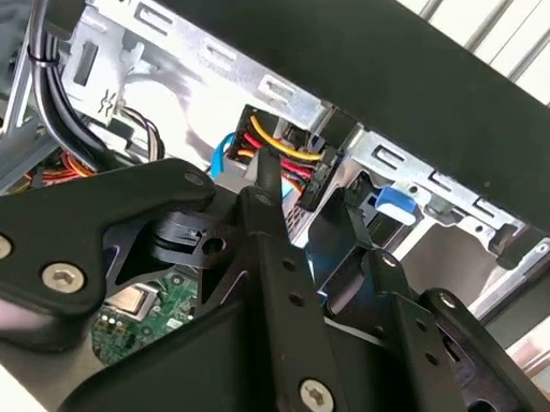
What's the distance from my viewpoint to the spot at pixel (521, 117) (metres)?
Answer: The camera is 0.141 m from the spot at pixel (521, 117).
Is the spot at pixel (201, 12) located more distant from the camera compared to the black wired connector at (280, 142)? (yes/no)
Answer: No
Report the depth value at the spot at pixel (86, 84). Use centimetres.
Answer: The spot at pixel (86, 84) sits about 25.2 cm away.
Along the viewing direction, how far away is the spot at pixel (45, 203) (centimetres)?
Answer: About 8.0 cm.
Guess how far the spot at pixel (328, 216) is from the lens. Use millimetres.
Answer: 159 mm, roughly.
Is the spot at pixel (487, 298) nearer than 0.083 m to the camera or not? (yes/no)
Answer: No
